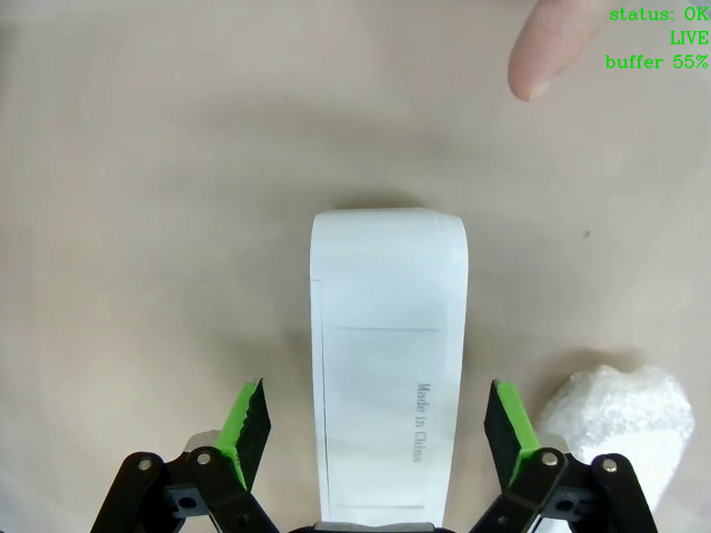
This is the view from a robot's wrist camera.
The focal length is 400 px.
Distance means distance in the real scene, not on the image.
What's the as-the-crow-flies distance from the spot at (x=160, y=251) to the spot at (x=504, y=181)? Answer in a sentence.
The straight-line distance between the spot at (x=160, y=251) and the spot at (x=504, y=181) is 176 millimetres.
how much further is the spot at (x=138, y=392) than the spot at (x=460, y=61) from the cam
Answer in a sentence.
Measured from the camera, the spot at (x=138, y=392) sits behind the spot at (x=460, y=61) by 58 millimetres.
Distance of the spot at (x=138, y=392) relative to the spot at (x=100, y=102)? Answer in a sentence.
The spot at (x=138, y=392) lies at a distance from the spot at (x=100, y=102) of about 176 millimetres.
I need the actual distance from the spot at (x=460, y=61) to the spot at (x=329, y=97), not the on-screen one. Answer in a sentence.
The actual distance between the spot at (x=460, y=61) and the spot at (x=329, y=97) is close to 63 millimetres.
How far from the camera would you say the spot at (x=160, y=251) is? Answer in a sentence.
The spot at (x=160, y=251) sits 201 millimetres from the camera.
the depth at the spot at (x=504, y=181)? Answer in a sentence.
The camera sees the spot at (x=504, y=181) at a depth of 171 millimetres.
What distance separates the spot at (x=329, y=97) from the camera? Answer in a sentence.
The range from the camera to the spot at (x=329, y=97) is 174 millimetres.
